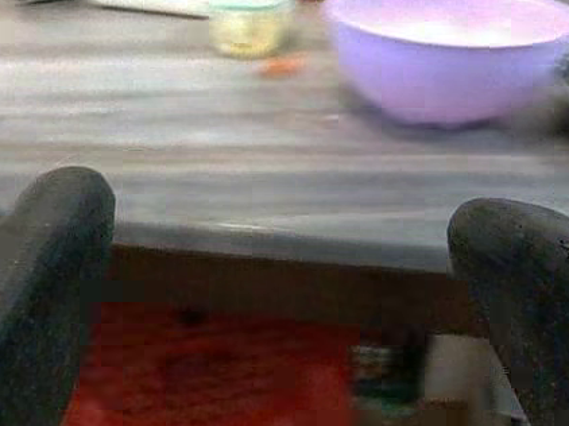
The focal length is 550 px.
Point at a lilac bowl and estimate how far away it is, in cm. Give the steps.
Pixel: (442, 54)
Opposite edges: (336, 50), (557, 58)
Span in pixels = sqrt((557 - 336)^2 + (58 - 50)^2) = 221 px
Real span: about 11.5 cm
Depth = focal length * real span / span in pixels = 550 * 11.5 / 221 = 28.6 cm
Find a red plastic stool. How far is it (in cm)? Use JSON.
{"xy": [200, 405], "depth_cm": 47.5}
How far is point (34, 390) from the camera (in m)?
0.067
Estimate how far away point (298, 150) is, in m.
0.309
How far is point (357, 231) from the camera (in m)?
0.246
